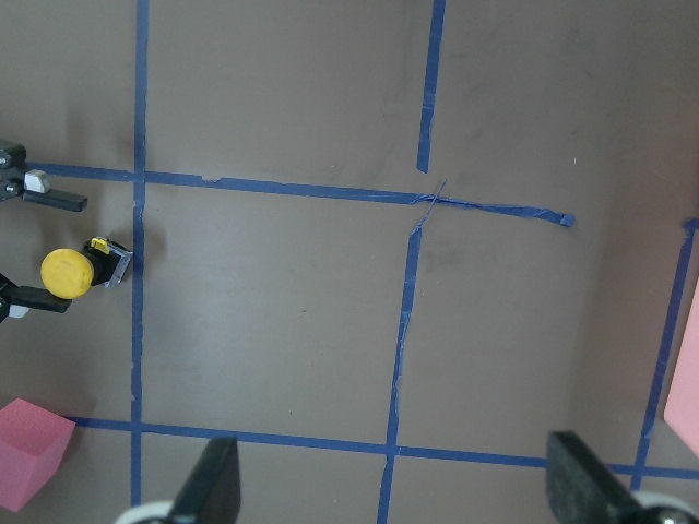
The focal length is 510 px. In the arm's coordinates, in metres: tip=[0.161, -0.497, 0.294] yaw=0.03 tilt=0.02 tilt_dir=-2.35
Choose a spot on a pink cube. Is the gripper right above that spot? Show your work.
Pink cube: pixel (35, 436)
Spot straight below the gripper: (372, 289)
Offset right in the picture ≈ -0.301 m
Offset up in the picture ≈ -0.119 m
Picture right, in the arm's axes = (cos(yaw), sin(yaw)) = (cos(0.03), sin(0.03)) = (1.000, 0.030)
Picture up, in the arm's axes = (-sin(yaw), cos(yaw)) = (-0.030, 1.000)
Move = offset right · picture right + offset up · picture up = -0.301 · (1.000, 0.030) + (-0.119) · (-0.030, 1.000) = (-0.297, -0.128) m
New position = tip + move = (0.161, -0.497) + (-0.297, -0.128) = (-0.136, -0.625) m
Distance to move = √((-0.297)² + (-0.128)²) = 0.323 m
Lined up (within 0.02 m)? 0.323 ≥ 0.02, so no
